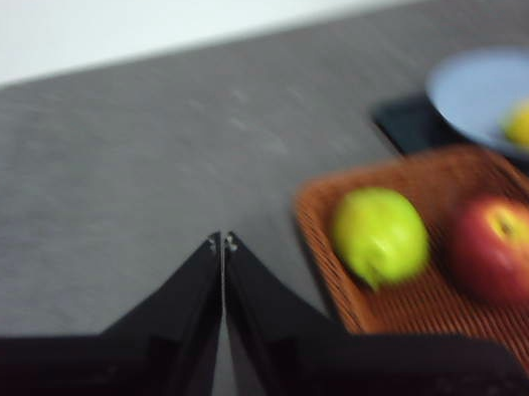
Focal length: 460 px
Camera-relative depth: does the green pear-like fruit at (379, 234) move closer or farther to get to the plate at (475, 86)?
Farther.

Picture-wise, is the plate at (475, 86) up or down from the brown wicker basket at (439, 179)?
Up.

The lemon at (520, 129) remains still. In the picture, must the green pear-like fruit at (379, 234) travel down or up to get to it?
Up.

Looking at the gripper camera image, is the green pear-like fruit at (379, 234) narrower than 30 millimetres? Answer yes or no.
No.

Versus the lemon, is the brown wicker basket at (439, 179) further right or further left in the image?
Left.

